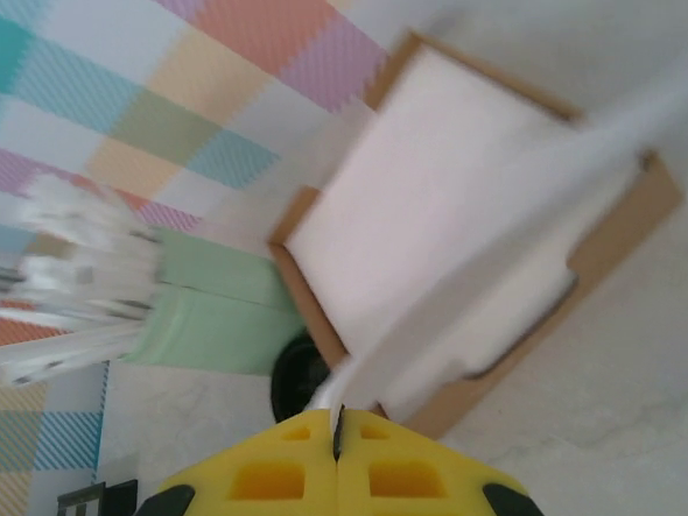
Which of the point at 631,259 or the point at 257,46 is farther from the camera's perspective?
the point at 257,46

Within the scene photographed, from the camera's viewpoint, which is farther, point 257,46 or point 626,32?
point 257,46

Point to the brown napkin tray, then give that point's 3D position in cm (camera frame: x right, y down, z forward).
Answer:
(620,226), at (13.3, -1.5, 22.4)

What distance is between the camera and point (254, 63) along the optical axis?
16.23 inches

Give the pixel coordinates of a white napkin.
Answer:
[405,343]

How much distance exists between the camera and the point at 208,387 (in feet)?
1.700

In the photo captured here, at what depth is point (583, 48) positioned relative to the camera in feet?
0.980

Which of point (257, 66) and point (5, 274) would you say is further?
point (5, 274)

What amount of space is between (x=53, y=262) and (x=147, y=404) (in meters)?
0.340

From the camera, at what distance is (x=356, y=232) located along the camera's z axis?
13.80 inches

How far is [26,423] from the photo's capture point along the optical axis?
690 millimetres

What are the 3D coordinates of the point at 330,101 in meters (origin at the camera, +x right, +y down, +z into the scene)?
(-0.014, -0.157, 0.461)

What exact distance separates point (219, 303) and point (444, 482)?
0.284m

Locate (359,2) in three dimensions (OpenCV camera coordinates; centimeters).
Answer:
(1.2, -20.6, 37.0)

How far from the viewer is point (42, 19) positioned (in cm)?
35.4

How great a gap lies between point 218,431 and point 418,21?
443 millimetres

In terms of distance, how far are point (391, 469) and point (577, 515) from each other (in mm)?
226

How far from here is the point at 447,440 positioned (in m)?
0.298

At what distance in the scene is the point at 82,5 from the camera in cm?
34.8
